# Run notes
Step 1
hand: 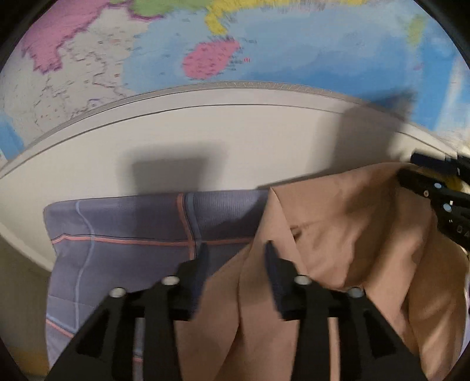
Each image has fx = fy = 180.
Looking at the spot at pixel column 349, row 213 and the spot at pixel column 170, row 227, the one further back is the spot at pixel column 170, row 227.
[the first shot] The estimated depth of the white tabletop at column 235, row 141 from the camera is 154 mm.
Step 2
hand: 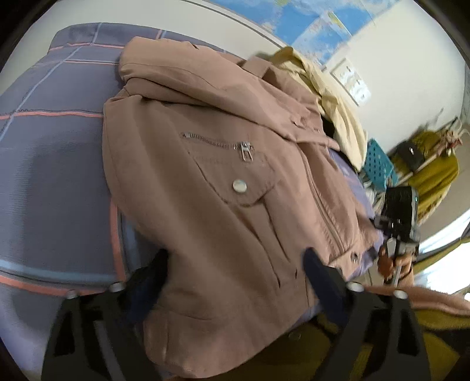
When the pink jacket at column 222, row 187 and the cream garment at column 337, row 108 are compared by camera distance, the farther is the cream garment.
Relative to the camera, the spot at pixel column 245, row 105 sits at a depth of 218 mm.
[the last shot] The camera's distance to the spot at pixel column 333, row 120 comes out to 393 mm.
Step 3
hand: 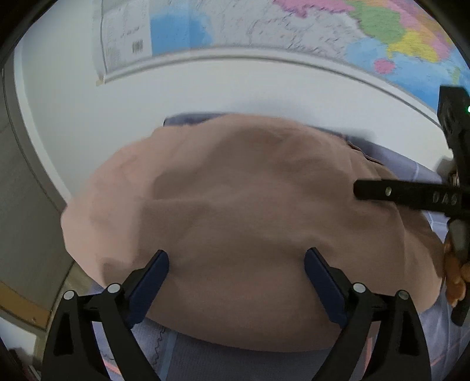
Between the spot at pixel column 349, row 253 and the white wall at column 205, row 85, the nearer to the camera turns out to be the spot at pixel column 349, row 253.
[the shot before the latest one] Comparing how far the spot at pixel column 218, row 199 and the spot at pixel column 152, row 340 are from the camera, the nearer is the spot at pixel column 152, row 340.
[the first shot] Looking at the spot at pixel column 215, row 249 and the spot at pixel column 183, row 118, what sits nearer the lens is the spot at pixel column 183, row 118.
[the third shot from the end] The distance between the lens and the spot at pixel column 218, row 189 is 198 mm.
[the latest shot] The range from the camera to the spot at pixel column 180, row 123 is 277 mm.
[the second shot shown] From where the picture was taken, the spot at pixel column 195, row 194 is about 136 mm away.
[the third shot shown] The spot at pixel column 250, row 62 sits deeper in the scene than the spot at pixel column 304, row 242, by 130 mm.
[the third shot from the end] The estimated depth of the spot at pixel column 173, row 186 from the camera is 194 mm.
